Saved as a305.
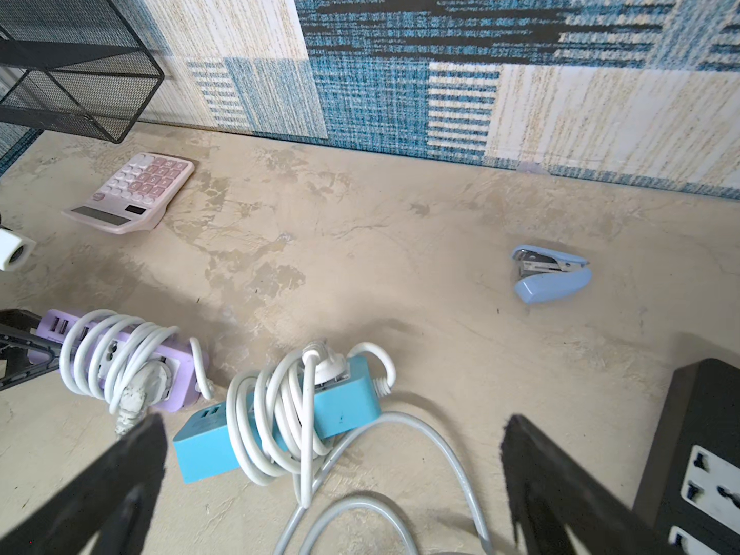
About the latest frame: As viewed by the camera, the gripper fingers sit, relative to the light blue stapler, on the left.
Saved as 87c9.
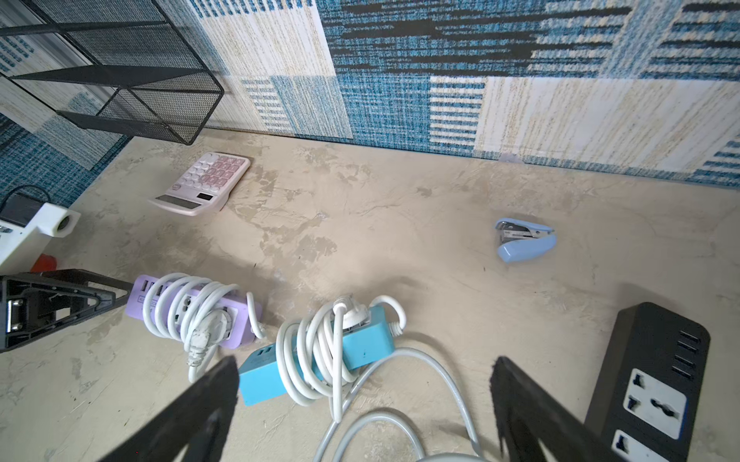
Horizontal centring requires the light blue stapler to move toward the left.
